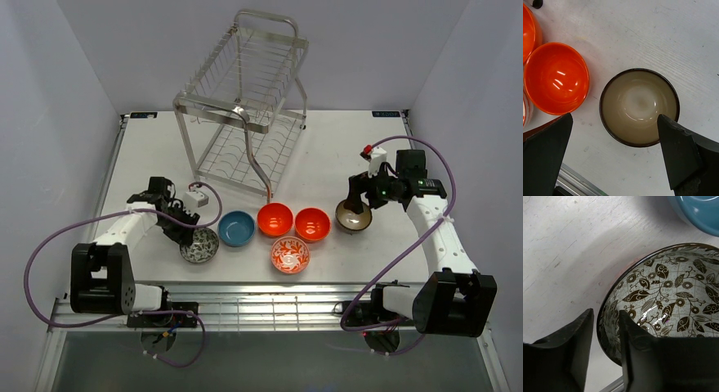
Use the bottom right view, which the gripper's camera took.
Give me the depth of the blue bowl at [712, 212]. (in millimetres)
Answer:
approximately 140 mm
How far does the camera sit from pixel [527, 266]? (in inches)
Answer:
approximately 5.3 in
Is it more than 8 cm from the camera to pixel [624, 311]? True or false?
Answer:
true
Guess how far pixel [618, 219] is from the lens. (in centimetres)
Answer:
approximately 13.6 cm
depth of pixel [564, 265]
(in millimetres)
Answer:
approximately 142 mm
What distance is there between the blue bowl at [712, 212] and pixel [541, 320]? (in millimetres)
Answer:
approximately 188 mm
